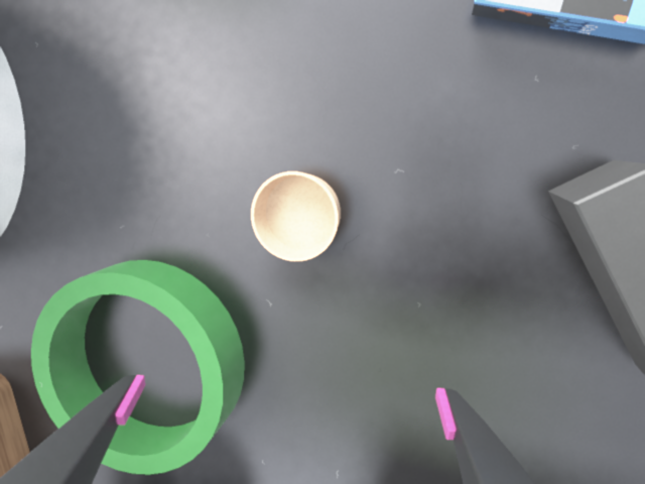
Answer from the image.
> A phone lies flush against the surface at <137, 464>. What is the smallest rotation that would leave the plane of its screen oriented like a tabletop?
About 0°
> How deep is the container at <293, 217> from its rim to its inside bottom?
About 11 mm
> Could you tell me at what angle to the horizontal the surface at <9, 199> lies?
About 90°
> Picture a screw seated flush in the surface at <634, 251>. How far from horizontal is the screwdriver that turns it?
About 90°
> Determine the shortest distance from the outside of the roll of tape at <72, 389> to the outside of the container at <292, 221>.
About 40 mm
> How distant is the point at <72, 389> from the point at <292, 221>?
About 136 mm
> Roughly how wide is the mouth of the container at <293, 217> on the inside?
About 34 mm
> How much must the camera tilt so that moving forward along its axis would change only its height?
About 17°
